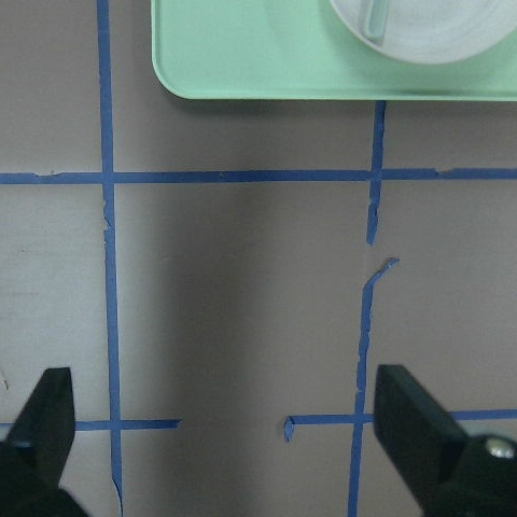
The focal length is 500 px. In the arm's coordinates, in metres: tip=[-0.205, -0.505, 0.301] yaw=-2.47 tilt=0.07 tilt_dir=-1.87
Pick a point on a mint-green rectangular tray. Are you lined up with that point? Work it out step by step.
Mint-green rectangular tray: at (219, 49)
Spot straight below the gripper: (188, 244)
Offset right in the image: about 0.029 m
Offset up in the image: about 0.166 m
Image right, in the arm's axes = (cos(yaw), sin(yaw)) = (cos(-2.47), sin(-2.47)) = (-0.783, -0.622)
Image up, in the arm's axes = (-sin(yaw), cos(yaw)) = (0.622, -0.783)
Move = offset right * image right + offset up * image up = 0.029 * (-0.783, -0.622) + 0.166 * (0.622, -0.783) = (0.081, -0.148) m
New position = tip + move = (-0.205, -0.505) + (0.081, -0.148) = (-0.124, -0.653) m
Distance to move = sqrt(0.081^2 + (-0.148)^2) = 0.169 m
Lined up (within 0.02 m)? 0.169 >= 0.02, so no
